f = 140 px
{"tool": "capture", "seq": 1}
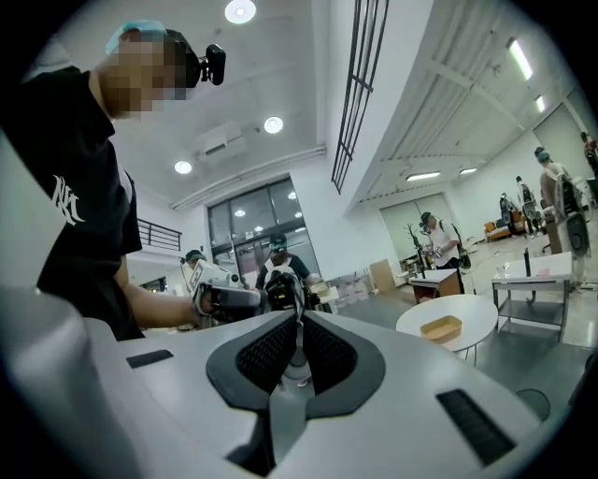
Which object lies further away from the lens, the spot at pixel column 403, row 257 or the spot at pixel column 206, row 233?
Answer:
The spot at pixel column 206, row 233.
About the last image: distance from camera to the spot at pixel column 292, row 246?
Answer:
452 cm.
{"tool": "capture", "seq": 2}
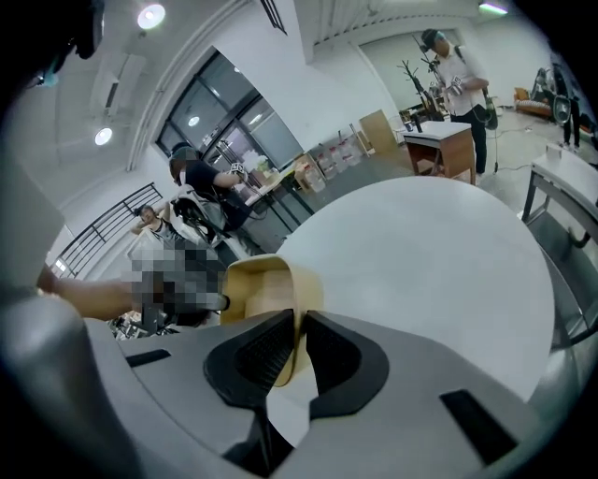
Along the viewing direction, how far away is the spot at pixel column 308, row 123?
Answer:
265 cm.
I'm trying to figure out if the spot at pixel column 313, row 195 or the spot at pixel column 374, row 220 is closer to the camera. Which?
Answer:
The spot at pixel column 374, row 220.
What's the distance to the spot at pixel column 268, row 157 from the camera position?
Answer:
342 cm.
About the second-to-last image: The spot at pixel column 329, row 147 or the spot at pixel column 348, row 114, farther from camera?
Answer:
The spot at pixel column 329, row 147.
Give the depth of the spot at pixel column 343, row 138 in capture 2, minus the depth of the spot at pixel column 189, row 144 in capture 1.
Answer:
-78 cm.
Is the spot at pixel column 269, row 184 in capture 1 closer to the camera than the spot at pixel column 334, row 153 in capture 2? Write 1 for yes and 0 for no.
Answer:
0
